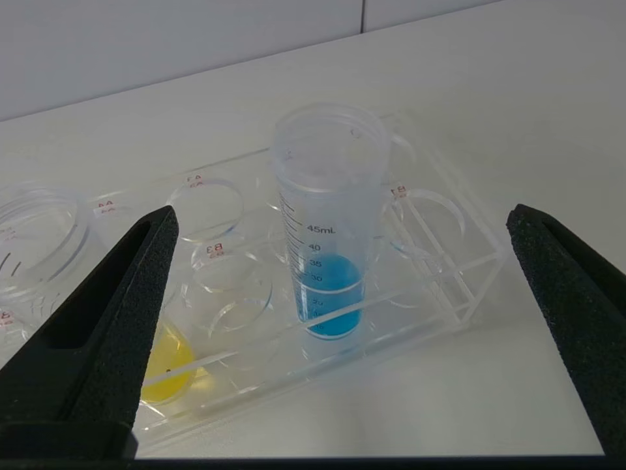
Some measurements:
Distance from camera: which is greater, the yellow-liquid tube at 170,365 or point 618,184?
I'd go with point 618,184.
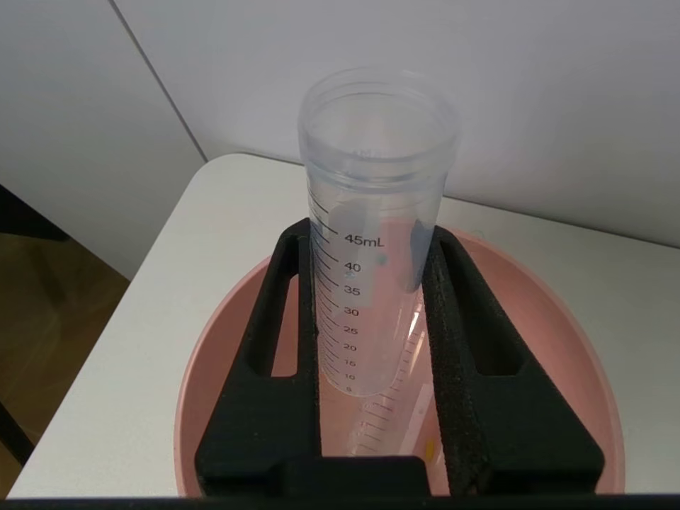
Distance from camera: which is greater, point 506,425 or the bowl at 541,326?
I'd go with the bowl at 541,326.
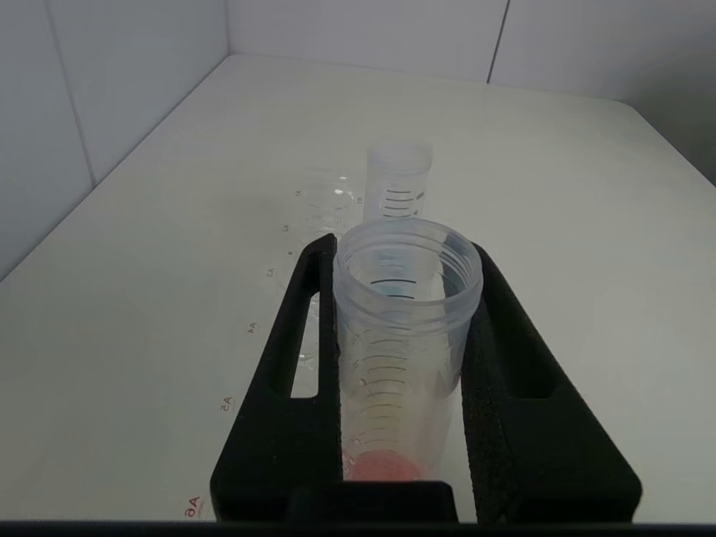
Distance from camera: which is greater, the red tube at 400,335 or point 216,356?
I'd go with point 216,356.
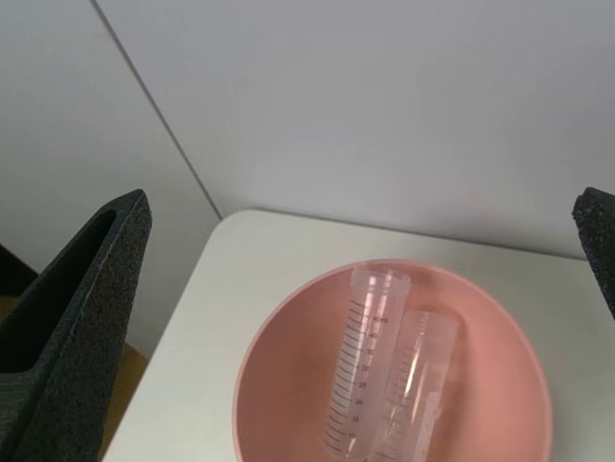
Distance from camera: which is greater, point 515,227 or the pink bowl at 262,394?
I'd go with point 515,227.
